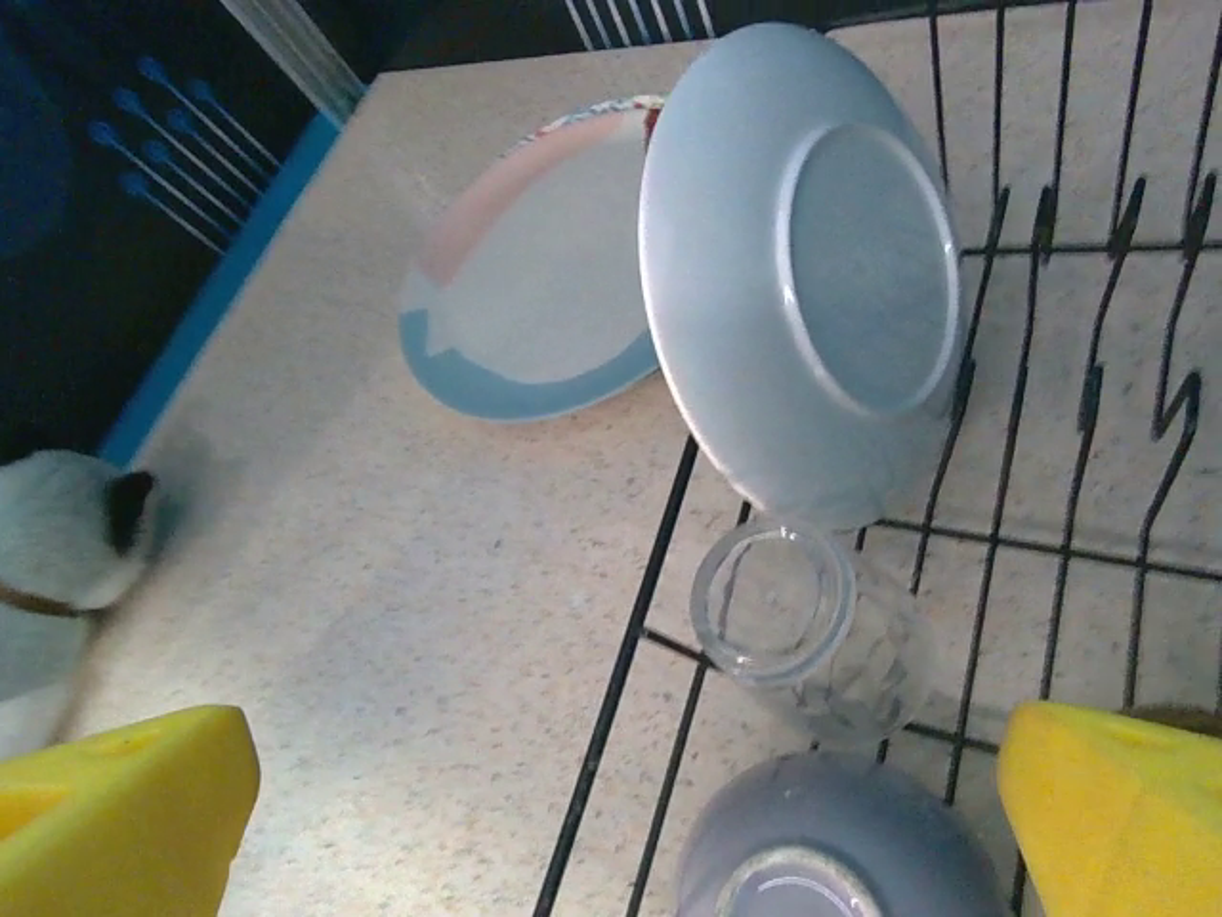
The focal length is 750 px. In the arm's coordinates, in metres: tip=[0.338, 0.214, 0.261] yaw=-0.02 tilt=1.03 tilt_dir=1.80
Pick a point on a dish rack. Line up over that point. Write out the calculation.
Dish rack: at (1177, 409)
Spot straight below the gripper: (833, 831)
Error right in the picture ~ 0.153 m
Error up in the picture ~ 0.158 m
Picture right, in the arm's axes = (cos(yaw), sin(yaw)) = (cos(-0.02), sin(-0.02)) = (1.000, -0.020)
Picture up, in the arm's axes = (-sin(yaw), cos(yaw)) = (0.020, 1.000)
Move = error right * picture right + error up * picture up = 0.153 * (1.000, -0.020) + 0.158 * (0.020, 1.000) = (0.156, 0.155) m
Goal = tip + move = (0.338, 0.214) + (0.156, 0.155) = (0.494, 0.369) m
Length of the move = sqrt(0.156**2 + 0.155**2) = 0.220 m
Lined up to begin with (within 0.02 m)? 0.220 >= 0.02, so no
